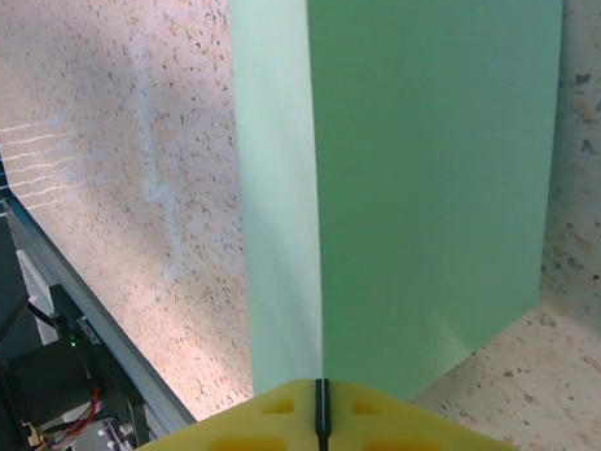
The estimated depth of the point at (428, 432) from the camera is 7.0cm.
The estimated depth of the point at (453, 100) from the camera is 7.8cm.
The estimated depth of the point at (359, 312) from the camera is 8.0cm.
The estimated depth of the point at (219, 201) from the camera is 20.0cm.
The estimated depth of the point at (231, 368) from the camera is 24.0cm.
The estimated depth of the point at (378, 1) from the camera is 6.8cm.
